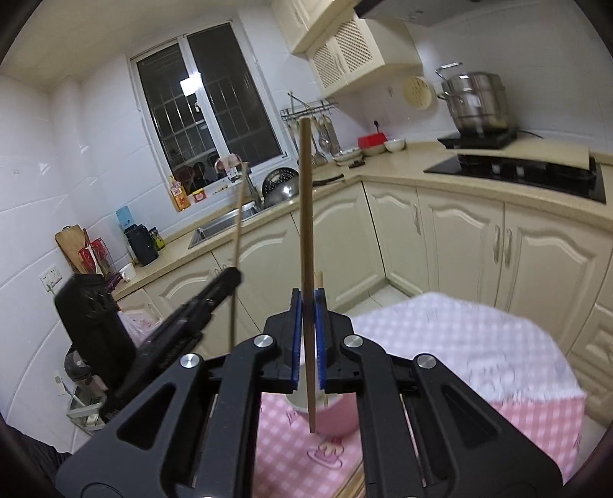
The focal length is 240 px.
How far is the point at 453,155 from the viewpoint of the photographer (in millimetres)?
959

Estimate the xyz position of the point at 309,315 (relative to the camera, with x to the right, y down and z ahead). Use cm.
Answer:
(0.0, 3.9, 11.3)

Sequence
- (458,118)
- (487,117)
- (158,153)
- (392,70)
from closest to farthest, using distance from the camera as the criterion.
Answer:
(487,117)
(458,118)
(392,70)
(158,153)

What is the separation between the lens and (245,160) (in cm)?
165.5

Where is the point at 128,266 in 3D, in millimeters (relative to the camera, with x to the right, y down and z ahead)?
(-1000, 169, 1027)

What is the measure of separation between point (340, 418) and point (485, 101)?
1009mm

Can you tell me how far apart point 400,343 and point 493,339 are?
6.58 inches

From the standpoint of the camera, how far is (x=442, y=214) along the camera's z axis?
82.0cm

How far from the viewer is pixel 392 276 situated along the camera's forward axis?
56.68 inches

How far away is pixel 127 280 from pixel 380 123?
6.651 ft

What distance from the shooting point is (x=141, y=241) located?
1131 mm

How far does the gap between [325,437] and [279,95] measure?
6.073 feet

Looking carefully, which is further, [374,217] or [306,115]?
[306,115]

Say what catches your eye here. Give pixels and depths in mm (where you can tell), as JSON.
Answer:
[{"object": "pink checked cloth", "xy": [441, 345], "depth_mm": 315}, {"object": "pink cup", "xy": [341, 420], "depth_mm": 228}, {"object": "thicker chopstick", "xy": [305, 207]}]

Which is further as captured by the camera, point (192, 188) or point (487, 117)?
point (192, 188)

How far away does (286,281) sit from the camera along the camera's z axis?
1.245 m

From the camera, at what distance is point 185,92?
1.330 meters

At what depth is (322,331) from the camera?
8.9cm
